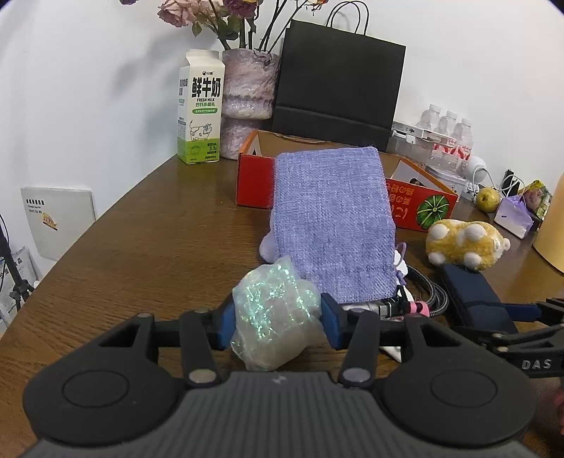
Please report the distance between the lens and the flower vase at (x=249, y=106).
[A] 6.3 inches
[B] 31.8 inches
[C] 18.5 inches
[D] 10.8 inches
[C] 18.5 inches

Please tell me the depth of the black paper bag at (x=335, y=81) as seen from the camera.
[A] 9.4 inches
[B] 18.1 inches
[B] 18.1 inches

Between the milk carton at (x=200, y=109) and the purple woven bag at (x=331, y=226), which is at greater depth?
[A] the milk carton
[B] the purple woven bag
[A] the milk carton

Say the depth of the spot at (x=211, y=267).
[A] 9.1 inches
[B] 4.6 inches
[A] 9.1 inches

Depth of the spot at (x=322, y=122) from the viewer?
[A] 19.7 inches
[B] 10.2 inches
[A] 19.7 inches

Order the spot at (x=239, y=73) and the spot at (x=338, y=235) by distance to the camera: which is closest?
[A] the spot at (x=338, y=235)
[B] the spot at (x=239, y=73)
[A] the spot at (x=338, y=235)

